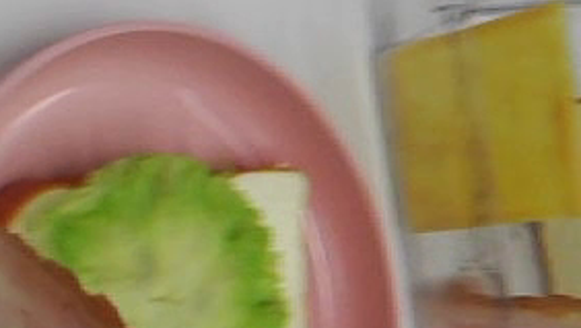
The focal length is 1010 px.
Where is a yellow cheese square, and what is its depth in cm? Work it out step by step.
Position in the image: (485, 95)
Edge pixels: (475, 28), (498, 221)
Size in the image = √((498 − 475)² + (221 − 28)²) = 194 px
Real size ≈ 7.6 cm
Distance = focal length × real size / size in the image = 1010 × 7.6 / 194 = 39.6 cm
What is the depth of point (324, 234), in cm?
39.1
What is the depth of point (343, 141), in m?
0.377
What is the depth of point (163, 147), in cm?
36.2
